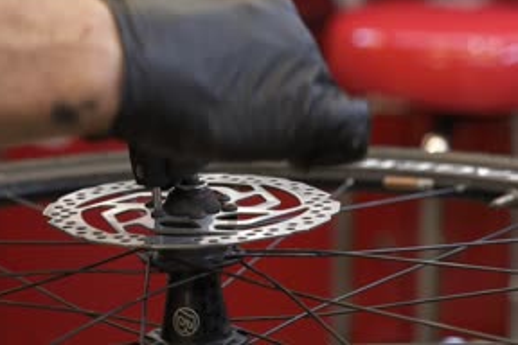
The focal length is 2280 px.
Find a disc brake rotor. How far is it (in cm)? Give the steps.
Location: (186, 232)
Edges: (49, 218), (337, 207)
Size in the image = √((337 − 49)² + (218 − 207)²) = 288 px
True size ≈ 16.0 cm
Depth = focal length × true size ÷ size in the image = 2280 × 16.0 ÷ 288 = 126.7 cm
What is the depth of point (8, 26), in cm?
104.5
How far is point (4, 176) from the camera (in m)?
1.49
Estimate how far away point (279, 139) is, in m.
1.07
